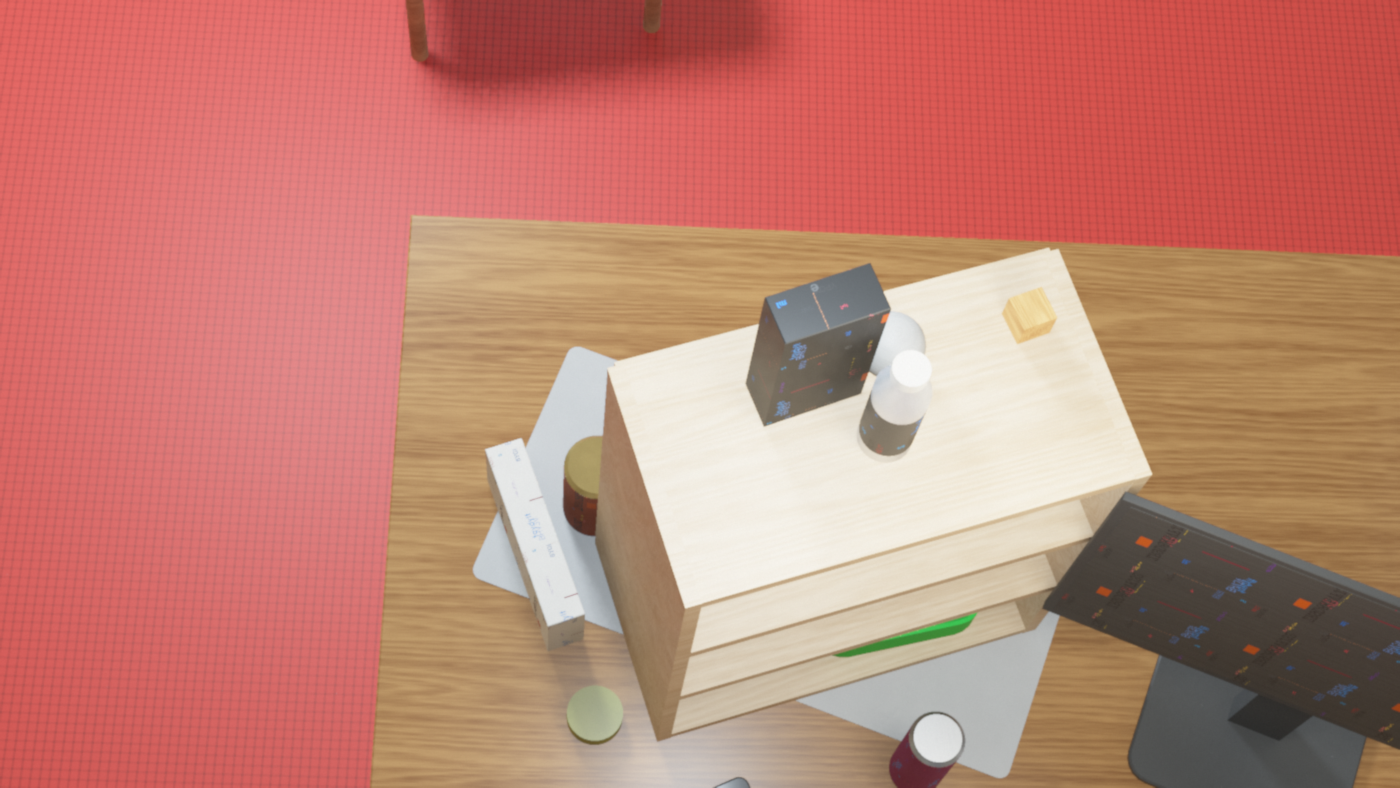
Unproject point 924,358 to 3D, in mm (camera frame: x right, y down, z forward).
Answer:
(171, -27, 1637)

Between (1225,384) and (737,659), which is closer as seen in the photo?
(737,659)

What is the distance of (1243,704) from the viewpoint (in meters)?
2.105

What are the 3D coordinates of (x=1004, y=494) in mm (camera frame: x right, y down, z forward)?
(248, 82, 1751)

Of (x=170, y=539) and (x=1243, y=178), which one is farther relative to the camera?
(x=1243, y=178)

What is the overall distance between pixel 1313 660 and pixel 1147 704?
0.273 metres

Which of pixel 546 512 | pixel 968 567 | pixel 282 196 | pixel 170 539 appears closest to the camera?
pixel 968 567

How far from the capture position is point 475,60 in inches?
136.68

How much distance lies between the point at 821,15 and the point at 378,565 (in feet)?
3.862

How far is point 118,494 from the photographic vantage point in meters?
3.150

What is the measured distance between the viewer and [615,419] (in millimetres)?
1803

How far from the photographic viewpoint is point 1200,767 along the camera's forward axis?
213.1 centimetres

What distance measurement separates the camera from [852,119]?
347.7 cm

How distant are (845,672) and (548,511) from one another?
343mm

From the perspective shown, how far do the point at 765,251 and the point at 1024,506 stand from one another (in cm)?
65.9

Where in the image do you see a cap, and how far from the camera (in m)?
[594,715], 2.100 m

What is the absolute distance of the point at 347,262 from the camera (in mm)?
3319

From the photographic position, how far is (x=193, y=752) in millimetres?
3013
